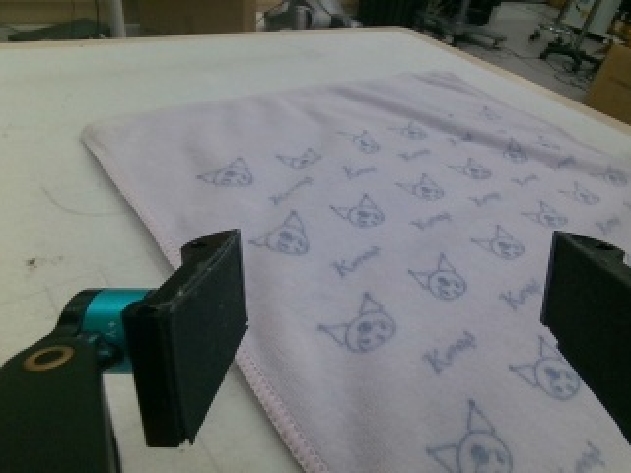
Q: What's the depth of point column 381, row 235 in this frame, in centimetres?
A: 22.5 centimetres
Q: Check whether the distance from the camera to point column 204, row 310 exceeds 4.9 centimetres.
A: yes
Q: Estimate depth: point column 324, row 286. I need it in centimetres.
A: 19.2 centimetres
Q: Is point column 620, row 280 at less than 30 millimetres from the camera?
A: no
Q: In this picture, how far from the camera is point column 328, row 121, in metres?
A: 0.324 metres
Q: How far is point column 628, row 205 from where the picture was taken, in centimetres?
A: 29.0 centimetres
